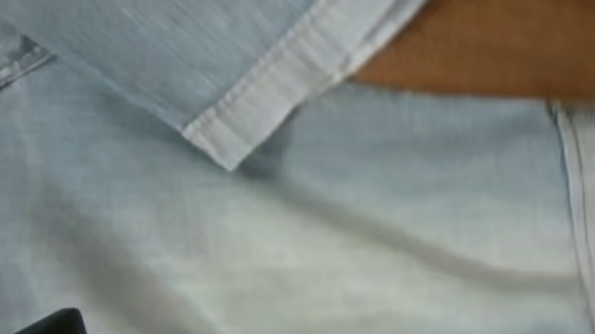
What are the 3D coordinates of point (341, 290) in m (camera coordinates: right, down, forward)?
(0.025, 0.067, 0.291)

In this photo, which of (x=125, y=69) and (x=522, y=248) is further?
(x=125, y=69)

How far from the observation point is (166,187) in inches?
12.27

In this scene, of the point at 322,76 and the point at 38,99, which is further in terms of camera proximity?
the point at 38,99

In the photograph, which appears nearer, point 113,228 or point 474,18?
point 474,18

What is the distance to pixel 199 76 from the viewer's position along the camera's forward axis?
0.314 meters

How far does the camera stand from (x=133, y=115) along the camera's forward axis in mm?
319

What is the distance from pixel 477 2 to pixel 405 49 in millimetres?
50

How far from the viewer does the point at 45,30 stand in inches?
13.07

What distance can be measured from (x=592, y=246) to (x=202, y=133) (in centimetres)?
22.4

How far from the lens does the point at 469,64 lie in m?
0.290

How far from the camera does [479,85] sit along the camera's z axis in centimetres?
28.8

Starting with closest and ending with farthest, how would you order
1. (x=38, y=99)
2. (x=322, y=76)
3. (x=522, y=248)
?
(x=522, y=248), (x=322, y=76), (x=38, y=99)

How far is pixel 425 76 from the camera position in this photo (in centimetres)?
29.3

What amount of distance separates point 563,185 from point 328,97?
5.44 inches

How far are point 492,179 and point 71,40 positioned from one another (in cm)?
25.9

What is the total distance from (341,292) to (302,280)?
2.2 centimetres

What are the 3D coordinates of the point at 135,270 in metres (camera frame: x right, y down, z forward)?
(-0.089, 0.058, 0.310)

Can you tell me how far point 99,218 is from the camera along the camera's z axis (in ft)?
1.038

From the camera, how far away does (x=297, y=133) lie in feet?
0.991

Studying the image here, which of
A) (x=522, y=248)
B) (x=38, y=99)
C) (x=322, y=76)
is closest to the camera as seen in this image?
(x=522, y=248)

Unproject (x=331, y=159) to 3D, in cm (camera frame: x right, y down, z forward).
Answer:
(2.0, -0.4, 29.8)
